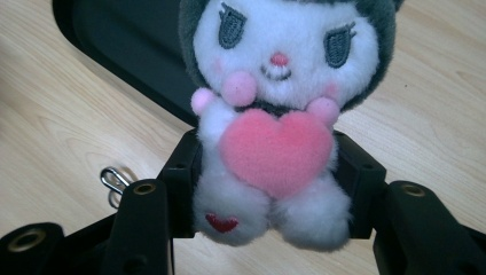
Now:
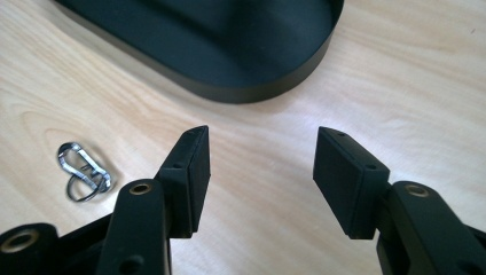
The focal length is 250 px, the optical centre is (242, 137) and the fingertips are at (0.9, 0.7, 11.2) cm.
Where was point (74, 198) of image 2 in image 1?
[114, 205]
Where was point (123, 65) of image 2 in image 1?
[140, 103]
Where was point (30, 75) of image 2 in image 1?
[68, 107]
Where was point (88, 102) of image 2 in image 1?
[116, 132]
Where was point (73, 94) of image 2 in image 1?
[104, 125]
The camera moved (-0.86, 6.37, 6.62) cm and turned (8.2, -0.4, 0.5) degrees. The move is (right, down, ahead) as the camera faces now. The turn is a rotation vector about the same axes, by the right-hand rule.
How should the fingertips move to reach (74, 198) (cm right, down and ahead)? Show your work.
Same point in image 1: (114, 205)
Lens distortion: small
Corrected for the turn = (114, 205) rotated by (-8.2, 0.4, -0.5) degrees = (110, 246)
Disparity in y = 246 − 198 = 48 px
Pixels from centre = 246 − 137 = 109 px
Depth = (focal length × move down − pixels from centre × move ahead) ÷ disparity = (250 × 6.37 − 109 × 6.62) ÷ 48 = (1592.5 − 721.58) ÷ 48 = 870.92 ÷ 48 = 18.1 cm
Right of the camera ≈ -12.3 cm
Down from the camera ≈ 4.5 cm
Offset = (right, down, depth) − fingertips = (-12.3, 4.5, 18.1) − (0.9, 0.7, 11.2) = (-13.2, 3.8, 6.9) cm
Is that point where the fingertips would close? no
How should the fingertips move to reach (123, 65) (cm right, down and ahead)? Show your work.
Same point in image 1: (140, 103)
Lens distortion: small
Corrected for the turn = (140, 103) rotated by (-8.2, 0.4, -0.5) degrees = (143, 140)
Disparity in y = 140 − 65 = 75 px
Pixels from centre = 140 − 137 = 3 px
Depth = (focal length × move down − pixels from centre × move ahead) ÷ disparity = (250 × 6.37 − 3 × 6.62) ÷ 75 = (1592.5 − 19.86) ÷ 75 = 1572.64 ÷ 75 = 21.0 cm
Right of the camera ≈ -10.1 cm
Down from the camera ≈ -6.0 cm
Offset = (right, down, depth) − fingertips = (-10.1, -6.0, 21.0) − (0.9, 0.7, 11.2) = (-11.0, -6.7, 9.8) cm
Is that point where the fingertips would close? no
